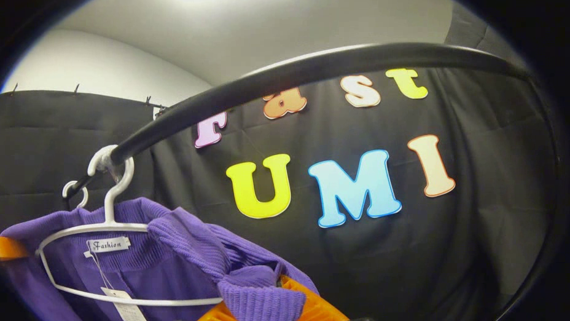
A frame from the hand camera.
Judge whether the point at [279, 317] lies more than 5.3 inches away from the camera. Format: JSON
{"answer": false}
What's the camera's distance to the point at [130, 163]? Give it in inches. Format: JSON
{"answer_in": 6.0}
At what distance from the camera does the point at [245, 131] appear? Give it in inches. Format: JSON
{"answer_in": 40.1}
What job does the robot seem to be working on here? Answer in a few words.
Handling clothes on a rack
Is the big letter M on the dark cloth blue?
Yes, it's light blue.
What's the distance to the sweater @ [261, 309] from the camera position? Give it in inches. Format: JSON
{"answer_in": 2.7}
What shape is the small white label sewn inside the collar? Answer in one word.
Rectangular
